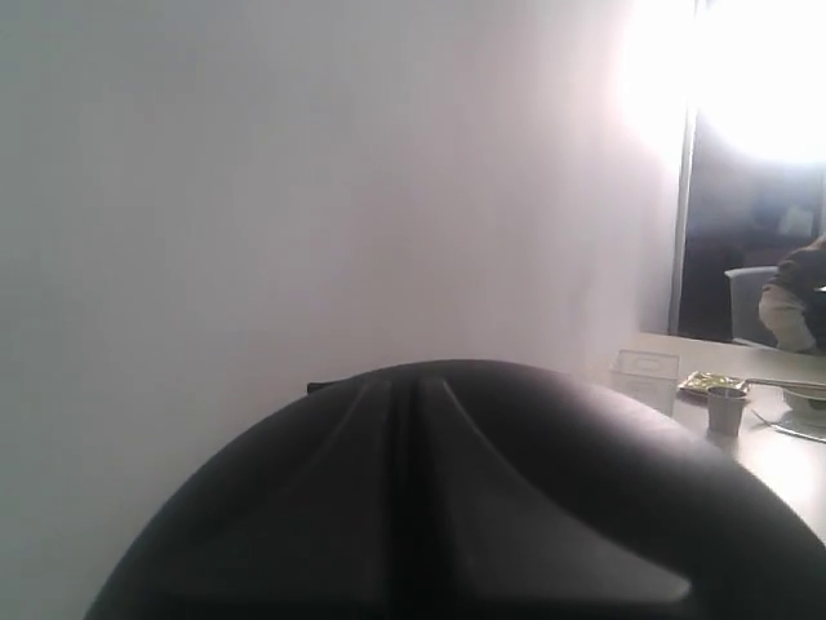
Could you tell me how long the cup at (727, 401) is in the real world? Answer: 0.09 m
In this picture, how far from the camera is the cup at (727, 401)? Answer: 1.26 m
